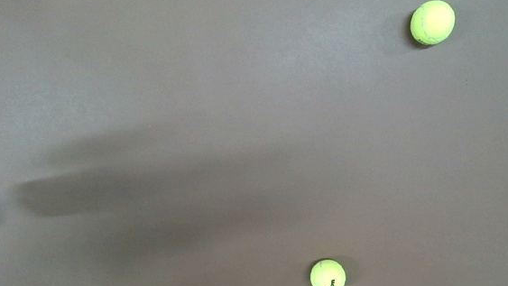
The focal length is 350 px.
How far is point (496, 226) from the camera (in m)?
0.684
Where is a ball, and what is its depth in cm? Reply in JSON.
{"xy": [434, 18], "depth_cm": 54.5}
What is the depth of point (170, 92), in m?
0.620
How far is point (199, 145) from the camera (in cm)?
64.6
